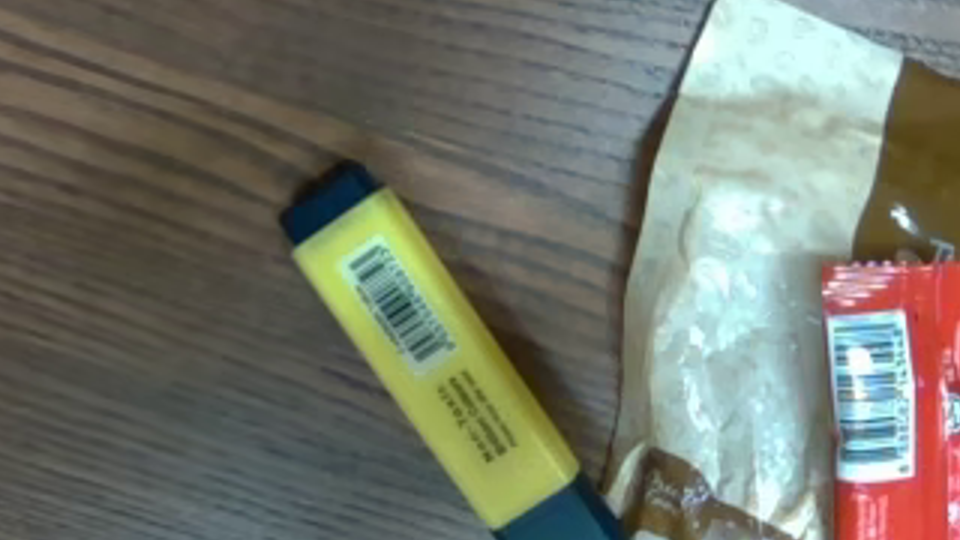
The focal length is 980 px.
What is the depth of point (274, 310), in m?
0.222
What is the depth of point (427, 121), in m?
0.214
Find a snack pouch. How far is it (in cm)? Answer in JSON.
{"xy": [841, 157], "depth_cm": 20.2}
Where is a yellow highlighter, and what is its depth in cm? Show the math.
Location: (373, 268)
Opposite edges: (424, 436), (514, 372)
Size in pixels = √((514 − 424)² + (436 − 372)²) = 110 px
Real size ≈ 2.4 cm
Distance = focal length × real size ÷ size in pixels = 980 × 2.4 ÷ 110 = 21.4 cm
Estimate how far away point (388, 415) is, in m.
0.228
